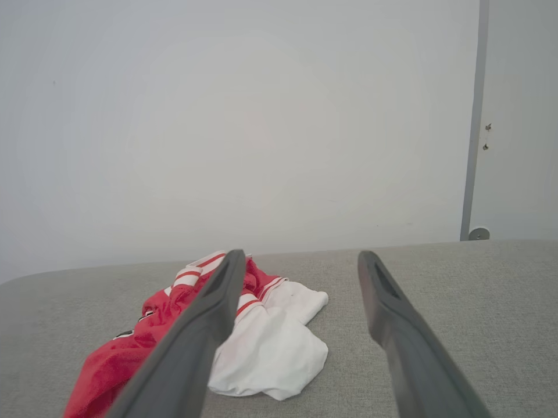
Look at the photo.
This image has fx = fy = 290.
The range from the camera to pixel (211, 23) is 20.8 inches.
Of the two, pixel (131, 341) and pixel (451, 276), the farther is pixel (451, 276).
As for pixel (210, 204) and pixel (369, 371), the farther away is pixel (210, 204).
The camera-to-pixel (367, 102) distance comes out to 20.4 inches.
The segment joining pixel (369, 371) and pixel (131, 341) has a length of 8.1 inches.
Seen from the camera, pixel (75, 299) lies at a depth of 18.3 inches.
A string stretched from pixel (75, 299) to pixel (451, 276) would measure 21.8 inches.
